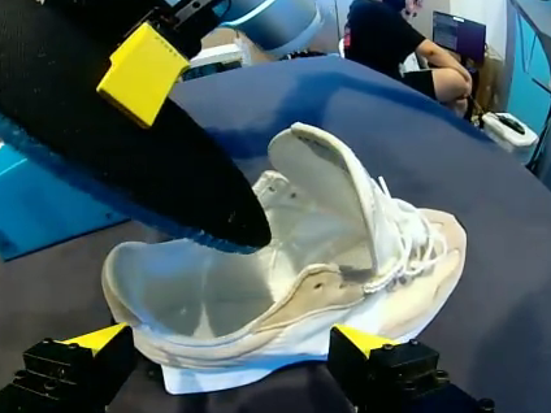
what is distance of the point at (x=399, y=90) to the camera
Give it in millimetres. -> Approximately 613 mm.
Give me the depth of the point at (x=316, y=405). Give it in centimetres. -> It's roughly 16.2 cm from the lens.
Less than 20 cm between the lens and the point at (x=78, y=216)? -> no
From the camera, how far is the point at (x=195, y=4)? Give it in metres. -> 0.125 m from the camera.
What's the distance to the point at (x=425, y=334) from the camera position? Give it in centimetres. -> Depth: 19.4 cm.
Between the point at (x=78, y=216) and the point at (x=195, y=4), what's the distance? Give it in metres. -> Straight line: 0.302 m.
